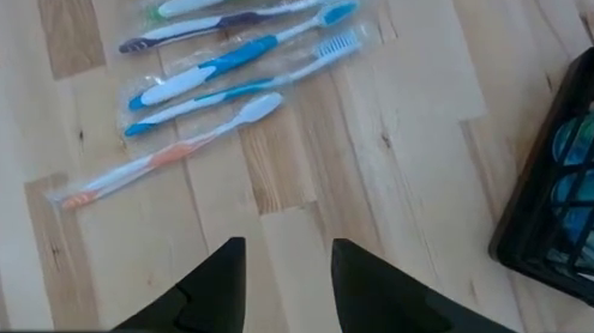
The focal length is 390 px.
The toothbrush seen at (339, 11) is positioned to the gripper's right.
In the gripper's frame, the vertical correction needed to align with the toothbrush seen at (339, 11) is 3.0 inches up.
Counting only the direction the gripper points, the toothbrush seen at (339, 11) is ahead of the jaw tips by 8.7 inches.
